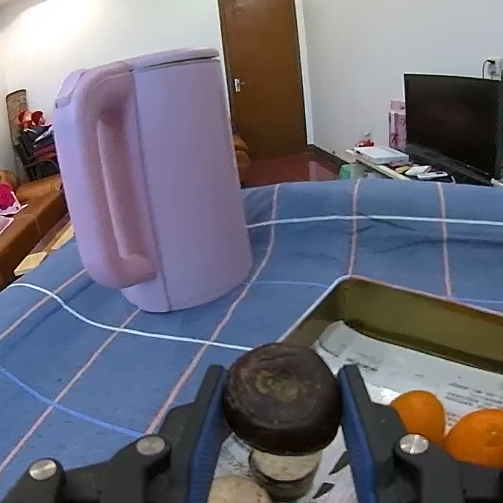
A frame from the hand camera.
1. If this photo were printed on thin paper and held up to a light, would the TV look to the right or left of the dark brown round fruit @ (280, 401) when seen from the front?
right
2. If the tall pink kettle were exchanged with the TV, would the tall pink kettle have to travel rightward in the camera's view?
yes
3. Drawing a vertical divider line midway between the dark brown round fruit @ (280, 401) and the tall pink kettle, which side of it is the tall pink kettle on, right or left?
left
4. Suppose scene points in front of the lens get negative z values. Which object's z is the minimum of the two, the TV or the dark brown round fruit @ (280, 401)?
the TV
5. Moving at the same steady speed straight from the camera, which could the gripper reach first, the dark brown round fruit @ (280, 401) or the tall pink kettle?
the dark brown round fruit
6. If both sat the same distance from one lamp, which of the tall pink kettle or the dark brown round fruit @ (280, 401) would cast the larger shadow?
the tall pink kettle
